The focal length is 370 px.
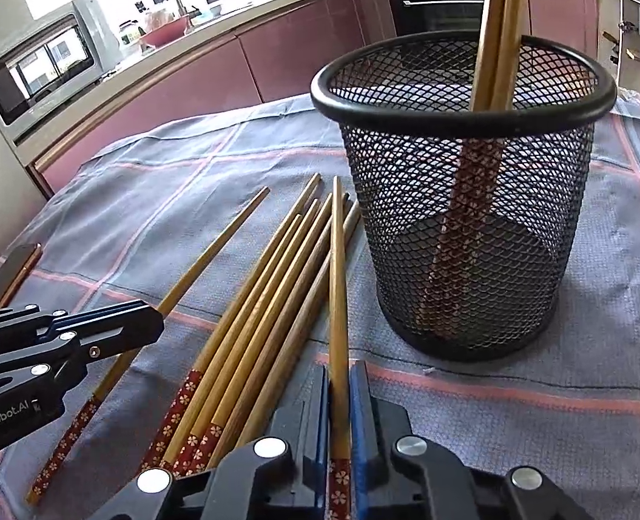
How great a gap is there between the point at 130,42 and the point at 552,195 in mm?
1622

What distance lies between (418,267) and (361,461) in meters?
0.059

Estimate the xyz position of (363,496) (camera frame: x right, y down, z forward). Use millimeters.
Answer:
(9, 49, 66)

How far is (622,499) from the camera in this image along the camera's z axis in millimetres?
68

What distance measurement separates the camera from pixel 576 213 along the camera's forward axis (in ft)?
0.298

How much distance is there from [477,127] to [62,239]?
0.374m

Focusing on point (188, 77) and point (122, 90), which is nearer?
point (122, 90)

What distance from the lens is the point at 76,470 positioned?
0.131 m

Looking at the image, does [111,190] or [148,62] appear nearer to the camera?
[111,190]

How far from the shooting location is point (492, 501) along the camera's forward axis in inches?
2.34

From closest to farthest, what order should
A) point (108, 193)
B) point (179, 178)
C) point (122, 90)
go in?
point (179, 178) → point (108, 193) → point (122, 90)

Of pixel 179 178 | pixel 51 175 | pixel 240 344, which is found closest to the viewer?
pixel 240 344

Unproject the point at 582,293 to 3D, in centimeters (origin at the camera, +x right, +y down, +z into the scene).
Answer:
(11.0, 1.2, 12.8)

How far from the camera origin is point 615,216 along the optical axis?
14.5 cm

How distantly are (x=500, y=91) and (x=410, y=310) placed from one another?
0.271 ft

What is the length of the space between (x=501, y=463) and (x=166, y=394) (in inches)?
5.53

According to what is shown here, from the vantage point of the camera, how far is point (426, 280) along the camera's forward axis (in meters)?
0.112

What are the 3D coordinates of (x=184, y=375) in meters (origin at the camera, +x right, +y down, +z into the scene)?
(-0.063, 0.052, 0.158)

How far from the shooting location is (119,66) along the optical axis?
86.6 centimetres

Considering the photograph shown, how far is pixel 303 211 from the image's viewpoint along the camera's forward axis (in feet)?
0.707

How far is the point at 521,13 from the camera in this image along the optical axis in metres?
0.096

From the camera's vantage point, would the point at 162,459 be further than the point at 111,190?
No

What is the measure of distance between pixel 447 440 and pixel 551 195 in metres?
0.082
